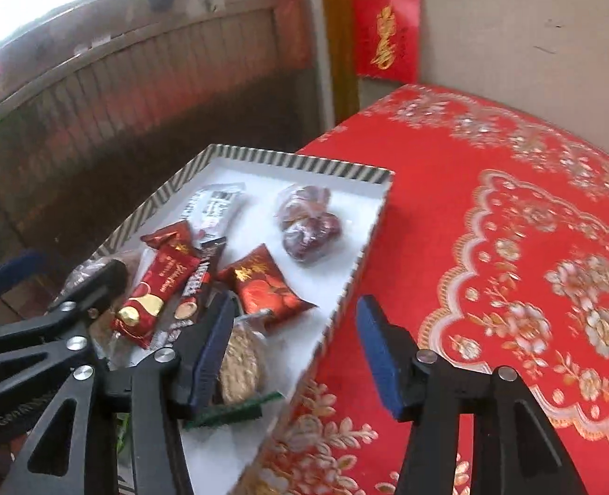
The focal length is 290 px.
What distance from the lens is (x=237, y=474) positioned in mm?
132

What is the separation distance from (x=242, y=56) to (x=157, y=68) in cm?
17.4

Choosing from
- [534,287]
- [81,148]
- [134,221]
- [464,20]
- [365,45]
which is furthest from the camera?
[365,45]

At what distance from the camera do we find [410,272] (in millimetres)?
223

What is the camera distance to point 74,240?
34.8 centimetres

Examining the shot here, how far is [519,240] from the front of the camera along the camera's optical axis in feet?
0.747

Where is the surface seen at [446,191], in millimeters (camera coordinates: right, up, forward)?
(156, 59, 285)

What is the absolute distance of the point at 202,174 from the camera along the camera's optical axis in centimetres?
32.5

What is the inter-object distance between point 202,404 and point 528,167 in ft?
1.461

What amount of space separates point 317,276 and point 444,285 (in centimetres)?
10.4

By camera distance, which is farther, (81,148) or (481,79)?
(481,79)

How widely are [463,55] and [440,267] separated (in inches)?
21.27

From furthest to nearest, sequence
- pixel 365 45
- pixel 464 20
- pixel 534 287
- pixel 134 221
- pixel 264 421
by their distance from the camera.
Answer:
pixel 365 45, pixel 464 20, pixel 134 221, pixel 534 287, pixel 264 421

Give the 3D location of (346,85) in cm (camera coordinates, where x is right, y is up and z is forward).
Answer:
(11.1, 41.4, 65.3)

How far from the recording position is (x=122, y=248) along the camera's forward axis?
0.250m

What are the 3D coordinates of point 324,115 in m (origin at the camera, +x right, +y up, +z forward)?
(0.055, 0.346, 0.702)

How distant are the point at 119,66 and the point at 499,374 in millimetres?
495

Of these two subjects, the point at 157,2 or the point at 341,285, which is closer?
the point at 341,285

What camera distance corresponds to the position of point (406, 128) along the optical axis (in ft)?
1.276

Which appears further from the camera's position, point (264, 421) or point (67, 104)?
point (67, 104)

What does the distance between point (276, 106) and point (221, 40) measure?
0.672 feet

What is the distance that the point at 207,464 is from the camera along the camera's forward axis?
13.6 cm

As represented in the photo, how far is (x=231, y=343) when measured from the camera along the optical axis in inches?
6.17
